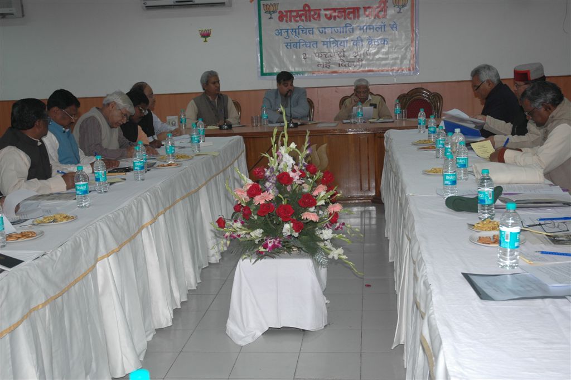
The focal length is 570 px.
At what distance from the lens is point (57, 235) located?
2363 millimetres

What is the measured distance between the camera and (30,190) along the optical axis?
3191mm

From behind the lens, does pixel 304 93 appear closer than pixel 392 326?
No

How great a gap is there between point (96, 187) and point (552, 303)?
248 cm

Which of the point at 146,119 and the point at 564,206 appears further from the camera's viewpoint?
the point at 146,119

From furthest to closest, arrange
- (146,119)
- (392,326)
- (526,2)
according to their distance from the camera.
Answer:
(526,2), (146,119), (392,326)

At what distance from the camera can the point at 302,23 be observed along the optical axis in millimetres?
8070

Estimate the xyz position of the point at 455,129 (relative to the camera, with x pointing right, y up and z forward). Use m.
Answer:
(1.29, 0.46, 4.34)

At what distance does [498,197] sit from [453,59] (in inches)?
234

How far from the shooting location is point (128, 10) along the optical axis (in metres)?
8.27

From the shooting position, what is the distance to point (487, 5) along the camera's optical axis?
7820 mm

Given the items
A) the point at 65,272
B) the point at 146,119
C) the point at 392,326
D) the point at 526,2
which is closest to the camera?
the point at 65,272

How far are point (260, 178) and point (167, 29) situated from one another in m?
5.91

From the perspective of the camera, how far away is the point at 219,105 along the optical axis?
7023 millimetres

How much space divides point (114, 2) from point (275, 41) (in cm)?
241

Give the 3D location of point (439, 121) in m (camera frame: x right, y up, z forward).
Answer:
(1.69, 0.75, 6.29)

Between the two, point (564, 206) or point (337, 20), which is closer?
point (564, 206)

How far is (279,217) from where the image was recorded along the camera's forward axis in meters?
2.98

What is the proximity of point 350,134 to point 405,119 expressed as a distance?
0.97m

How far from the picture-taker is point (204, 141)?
5621mm

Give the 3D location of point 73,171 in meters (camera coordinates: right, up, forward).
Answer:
(-1.49, 0.13, 4.02)

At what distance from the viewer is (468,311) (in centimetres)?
153

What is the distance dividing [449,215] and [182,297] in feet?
6.20
